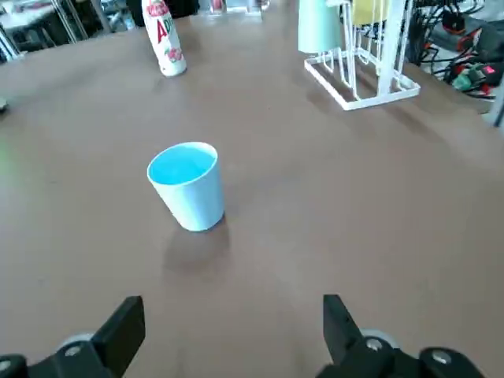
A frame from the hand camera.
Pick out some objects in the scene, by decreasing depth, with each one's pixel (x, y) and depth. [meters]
- white bottle: [159, 23]; 0.677 m
- light blue cup: [320, 25]; 0.503 m
- white wire cup rack: [386, 51]; 0.457 m
- light blue cup: [186, 176]; 0.368 m

